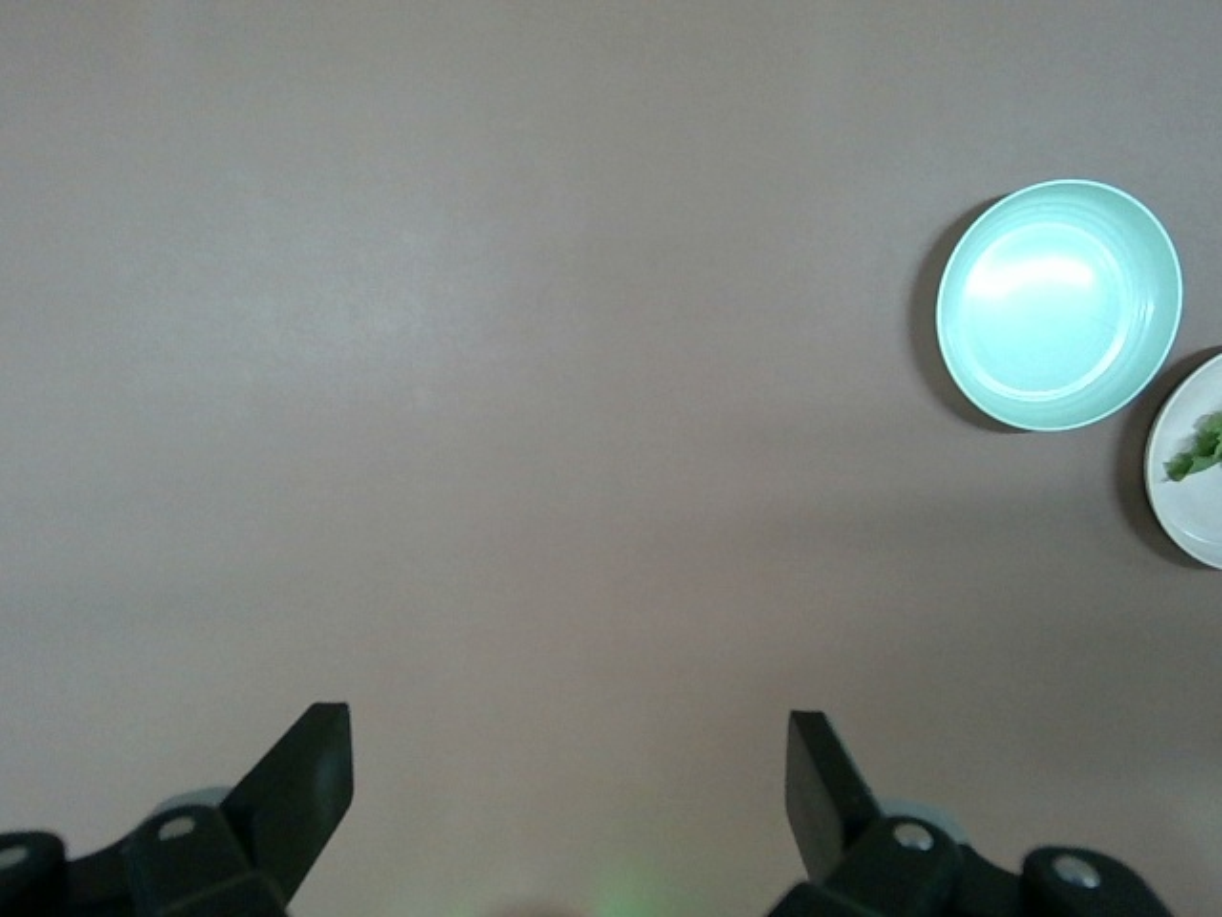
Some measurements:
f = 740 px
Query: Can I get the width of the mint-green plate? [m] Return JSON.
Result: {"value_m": 0.194}
